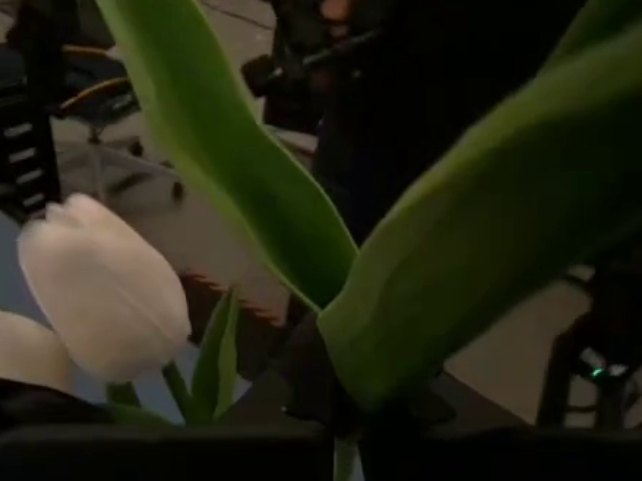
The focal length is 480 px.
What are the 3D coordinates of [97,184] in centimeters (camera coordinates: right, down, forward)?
(-94.2, -23.3, 196.0)

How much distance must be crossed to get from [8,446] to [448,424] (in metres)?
0.047

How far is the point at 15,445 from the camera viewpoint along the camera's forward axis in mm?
34

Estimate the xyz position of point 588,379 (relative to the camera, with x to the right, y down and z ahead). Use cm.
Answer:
(28.7, 15.0, 51.1)

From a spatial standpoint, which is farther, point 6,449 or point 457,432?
point 457,432

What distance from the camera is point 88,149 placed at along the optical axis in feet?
6.724

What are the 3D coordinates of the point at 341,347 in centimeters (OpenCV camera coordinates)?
(0.3, 1.8, 8.1)

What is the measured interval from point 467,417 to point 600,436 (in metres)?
0.026

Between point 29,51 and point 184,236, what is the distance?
1184 mm

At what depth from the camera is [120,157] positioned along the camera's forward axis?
2064 mm

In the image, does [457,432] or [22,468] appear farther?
[457,432]

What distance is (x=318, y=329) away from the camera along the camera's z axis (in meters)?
0.091

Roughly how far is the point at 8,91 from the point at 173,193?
1.358 m

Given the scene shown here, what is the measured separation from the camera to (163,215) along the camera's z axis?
196.3 centimetres

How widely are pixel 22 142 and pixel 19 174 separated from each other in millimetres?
56

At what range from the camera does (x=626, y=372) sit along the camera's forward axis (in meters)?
0.495

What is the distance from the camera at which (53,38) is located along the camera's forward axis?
0.740 metres

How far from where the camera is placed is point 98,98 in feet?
5.157

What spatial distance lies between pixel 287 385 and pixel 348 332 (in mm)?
17

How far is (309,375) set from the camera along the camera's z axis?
72mm
